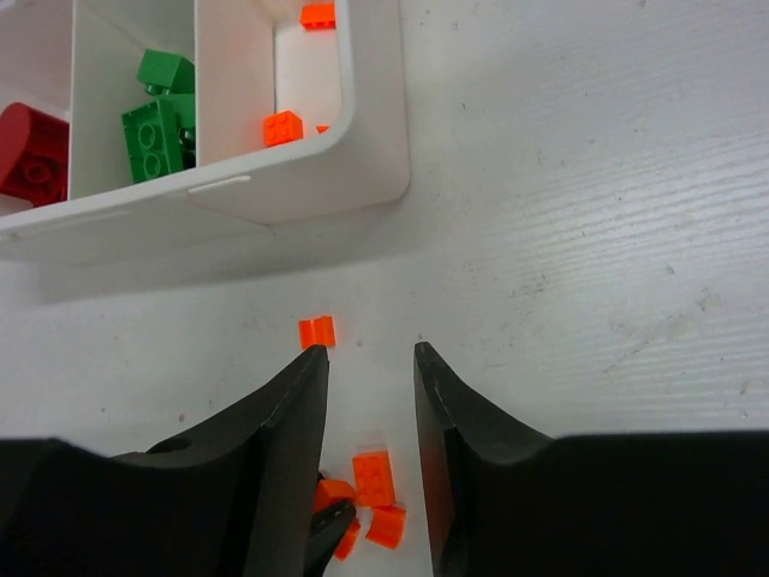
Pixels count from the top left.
If the green brick at x=166, y=72 started tipping sideways toward the orange brick at x=284, y=126, which side of the green brick at x=166, y=72, right or left as the camera sees it, would need a brace?
A) right B) left
A)
Compared with the orange brick at x=284, y=126, which side edge of the frame is the square green block at x=150, y=129 closer to, right or left?
A) left B) right
A)
Which half of the picture (left or right) would you mask so that the square green block at x=150, y=129 disappears?
A) left B) right
A)
If you covered the half of the photo that doesn't show the green brick at x=166, y=72, which half would stay visible, right or left?
A) right B) left
B)
